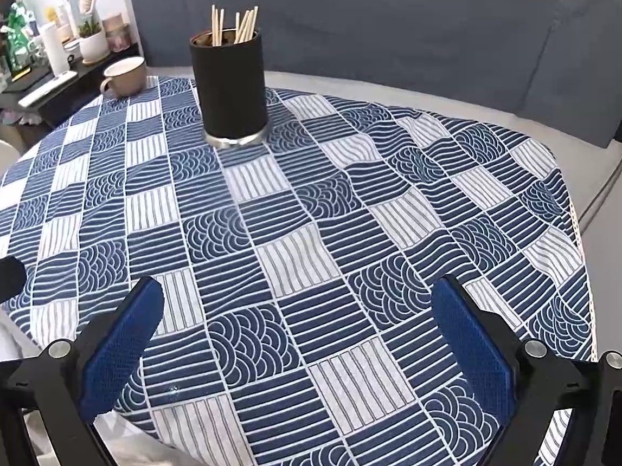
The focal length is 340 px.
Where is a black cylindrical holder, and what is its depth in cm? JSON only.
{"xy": [232, 89], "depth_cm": 45.6}
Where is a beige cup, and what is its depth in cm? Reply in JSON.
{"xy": [126, 76], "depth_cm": 64.4}
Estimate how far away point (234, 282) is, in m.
0.334
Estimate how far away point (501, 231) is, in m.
0.361
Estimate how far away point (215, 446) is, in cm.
20.8
